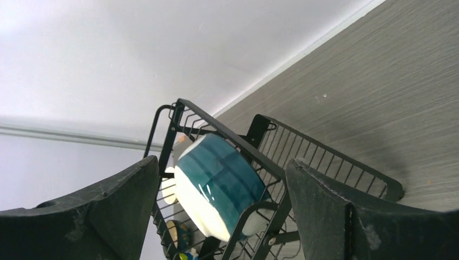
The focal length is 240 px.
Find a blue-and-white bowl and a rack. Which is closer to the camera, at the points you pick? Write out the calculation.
Blue-and-white bowl: at (220, 187), depth ≈ 19.8 cm
Rack: at (273, 143), depth ≈ 53.5 cm
Depths: 19.8 < 53.5
Closer to the camera: blue-and-white bowl
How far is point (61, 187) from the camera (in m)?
0.793
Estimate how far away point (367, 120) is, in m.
0.374
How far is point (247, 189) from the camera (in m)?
0.201
